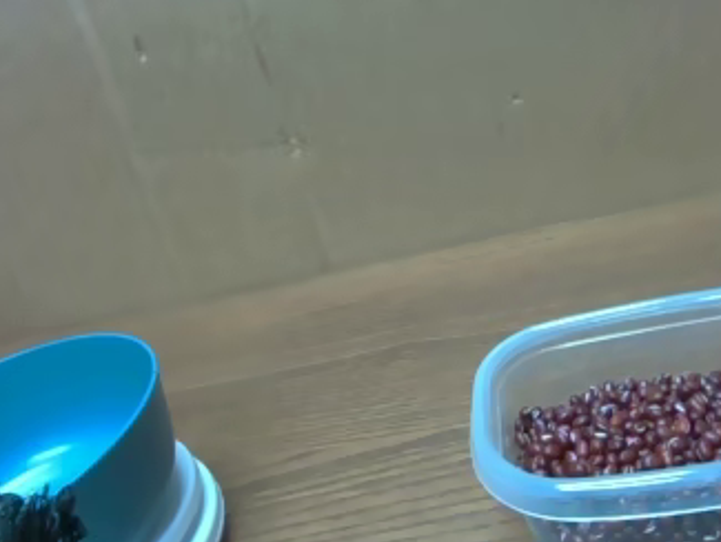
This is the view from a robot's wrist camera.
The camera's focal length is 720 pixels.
the surface at (x=260, y=9) z distance from camera: 57.9cm.
the surface at (x=76, y=509) z distance from camera: 29.3cm.
line length the surface at (x=606, y=354) to the surface at (x=353, y=263): 35.0cm.
the surface at (x=140, y=185) range from camera: 65.9cm.
the surface at (x=260, y=9) ↔ the surface at (x=455, y=63) distance: 16.1cm.
